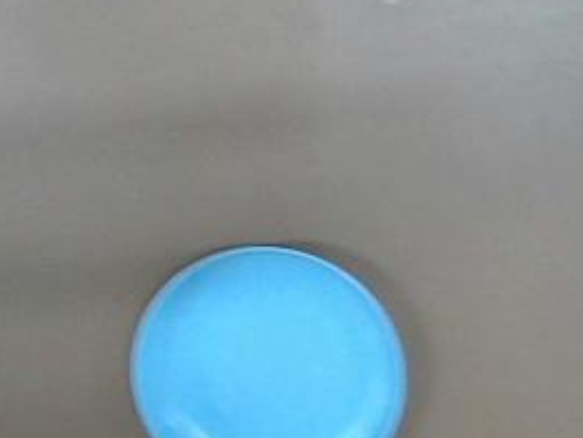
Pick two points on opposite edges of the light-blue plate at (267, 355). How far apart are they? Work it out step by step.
True size ≈ 20.3 cm
Edge pixels: (133, 375), (405, 375)
Size in the image = 405 − 133 = 272 px
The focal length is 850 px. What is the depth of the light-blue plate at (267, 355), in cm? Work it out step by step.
Depth = focal length × true size ÷ size in the image = 850 × 20.3 ÷ 272 = 63.4 cm
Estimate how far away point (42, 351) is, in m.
0.66
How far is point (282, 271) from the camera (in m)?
0.63
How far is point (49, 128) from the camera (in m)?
0.63
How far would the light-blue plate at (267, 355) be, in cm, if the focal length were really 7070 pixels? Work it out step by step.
Depth = focal length × true size ÷ size in the image = 7070 × 20.3 ÷ 272 = 527.7 cm
